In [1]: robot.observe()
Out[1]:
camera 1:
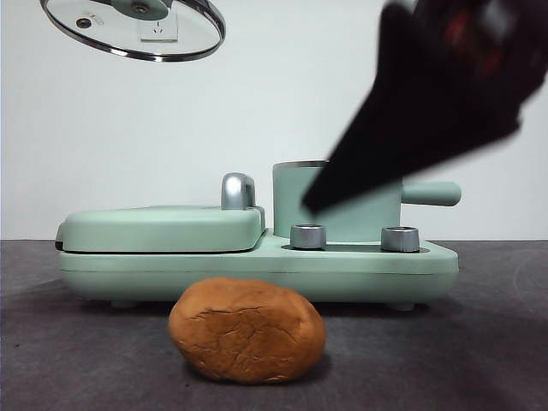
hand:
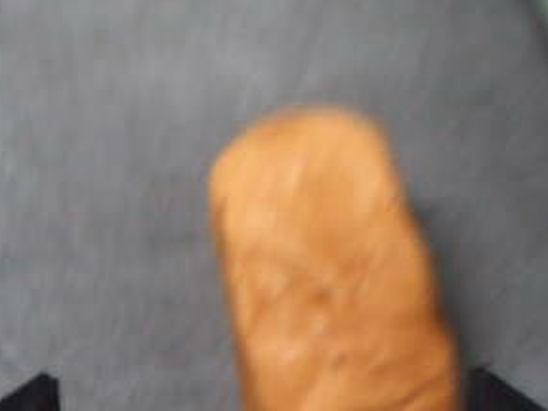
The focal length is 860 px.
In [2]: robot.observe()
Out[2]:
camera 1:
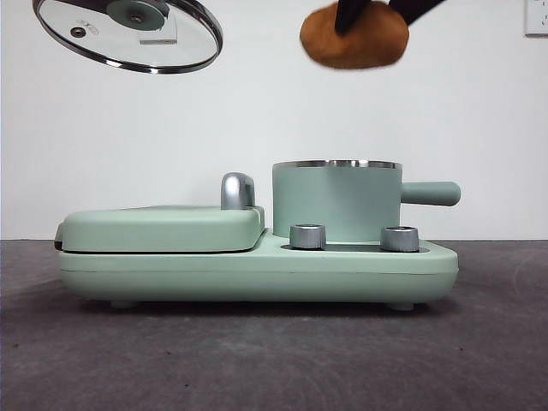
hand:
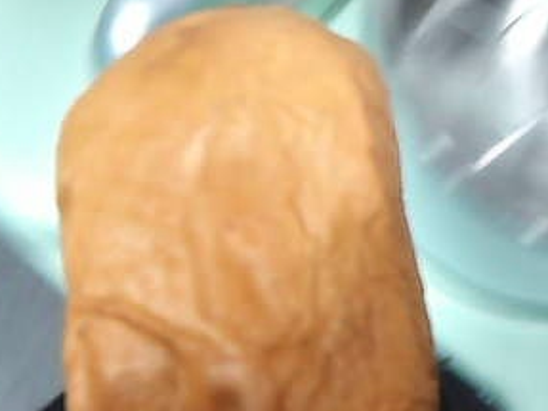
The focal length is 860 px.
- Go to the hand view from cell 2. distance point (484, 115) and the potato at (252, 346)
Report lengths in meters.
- 0.200 metres
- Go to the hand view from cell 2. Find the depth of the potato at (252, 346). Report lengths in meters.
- 0.094 metres
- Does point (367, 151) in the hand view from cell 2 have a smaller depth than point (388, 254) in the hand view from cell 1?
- yes
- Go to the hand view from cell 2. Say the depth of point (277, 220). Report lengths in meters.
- 0.099 metres
